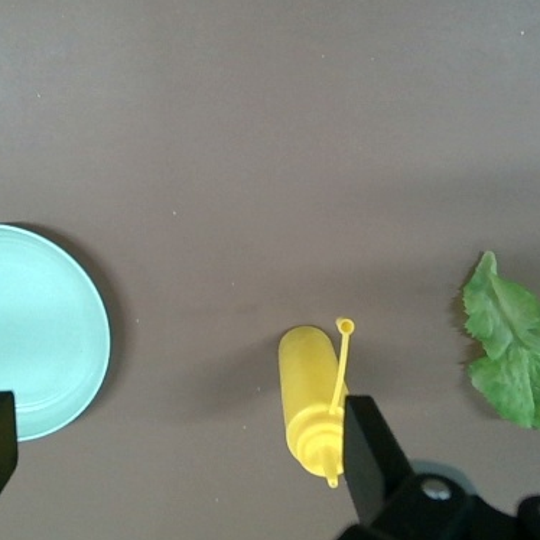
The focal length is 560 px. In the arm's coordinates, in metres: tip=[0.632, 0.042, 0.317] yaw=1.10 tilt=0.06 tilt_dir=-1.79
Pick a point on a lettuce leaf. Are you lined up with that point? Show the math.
Lettuce leaf: at (536, 354)
Spot straight below the gripper: (226, 226)
Gap right in the picture ≈ 0.261 m
Gap up in the picture ≈ -0.111 m
Picture right, in the arm's axes = (cos(yaw), sin(yaw)) = (cos(1.10), sin(1.10)) = (0.454, 0.891)
Picture up, in the arm's axes = (-sin(yaw), cos(yaw)) = (-0.891, 0.454)
Move = gap right · picture right + gap up · picture up = 0.261 · (0.454, 0.891) + (-0.111) · (-0.891, 0.454) = (0.217, 0.182) m
Target = tip + move = (0.632, 0.042) + (0.217, 0.182) = (0.849, 0.224) m
Length of the move = √(0.217² + 0.182²) = 0.283 m
Lined up (within 0.02 m)? 0.283 ≥ 0.02, so no
